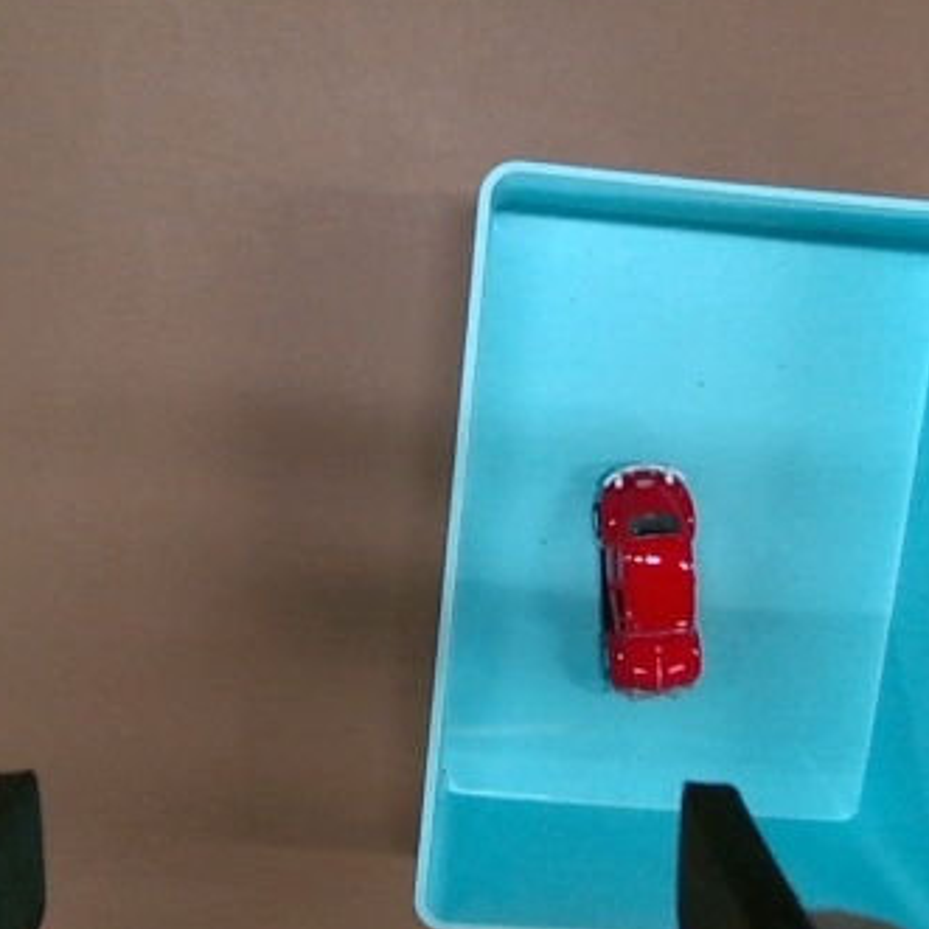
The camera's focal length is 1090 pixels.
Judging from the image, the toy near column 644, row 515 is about 104 mm long.
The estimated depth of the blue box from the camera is 527 mm.
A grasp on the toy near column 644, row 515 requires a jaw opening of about 41 mm.
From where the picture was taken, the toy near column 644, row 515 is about 500 mm away.
